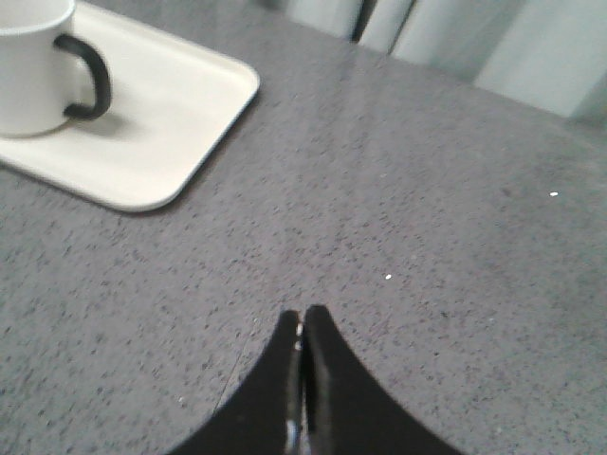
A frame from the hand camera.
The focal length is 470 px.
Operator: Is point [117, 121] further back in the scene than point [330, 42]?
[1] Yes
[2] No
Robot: 2
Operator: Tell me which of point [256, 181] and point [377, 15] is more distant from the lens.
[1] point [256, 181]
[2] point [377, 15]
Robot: 2
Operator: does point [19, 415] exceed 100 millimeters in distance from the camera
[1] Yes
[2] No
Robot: 1
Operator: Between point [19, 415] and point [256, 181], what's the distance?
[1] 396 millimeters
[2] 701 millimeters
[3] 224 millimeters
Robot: 3
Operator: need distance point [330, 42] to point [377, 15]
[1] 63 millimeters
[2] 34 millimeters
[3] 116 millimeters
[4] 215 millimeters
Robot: 1
